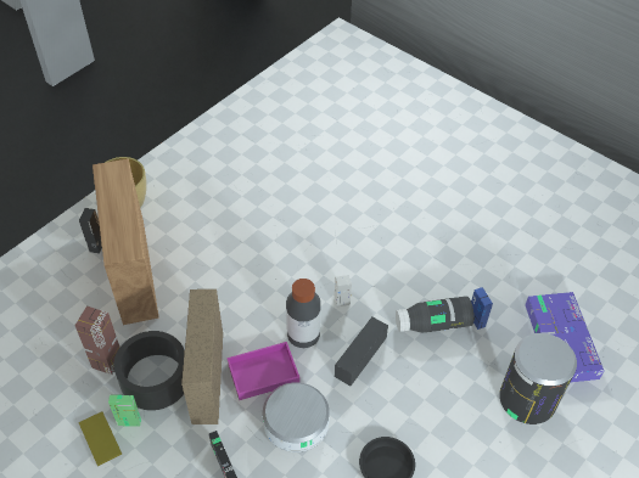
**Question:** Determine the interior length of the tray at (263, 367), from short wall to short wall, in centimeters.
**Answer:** 8

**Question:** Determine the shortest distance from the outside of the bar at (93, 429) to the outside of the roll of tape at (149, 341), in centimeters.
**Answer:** 3

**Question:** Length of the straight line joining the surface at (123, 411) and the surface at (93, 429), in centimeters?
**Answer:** 6

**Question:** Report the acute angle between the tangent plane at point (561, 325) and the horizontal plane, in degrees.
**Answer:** 0

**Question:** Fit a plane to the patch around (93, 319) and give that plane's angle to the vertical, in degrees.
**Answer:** 90

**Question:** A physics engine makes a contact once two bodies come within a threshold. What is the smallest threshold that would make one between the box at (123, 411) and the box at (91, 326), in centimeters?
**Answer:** 7

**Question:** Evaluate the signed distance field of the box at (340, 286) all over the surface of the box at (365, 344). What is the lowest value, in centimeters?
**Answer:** 5

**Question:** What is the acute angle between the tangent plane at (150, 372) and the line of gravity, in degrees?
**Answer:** 90

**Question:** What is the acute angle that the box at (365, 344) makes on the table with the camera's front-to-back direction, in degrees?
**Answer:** 33

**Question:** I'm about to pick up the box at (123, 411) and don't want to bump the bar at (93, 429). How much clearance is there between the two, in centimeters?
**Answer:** 1

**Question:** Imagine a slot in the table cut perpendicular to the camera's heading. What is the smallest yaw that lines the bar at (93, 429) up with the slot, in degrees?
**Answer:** 60

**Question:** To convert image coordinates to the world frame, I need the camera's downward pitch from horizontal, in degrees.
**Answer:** 51

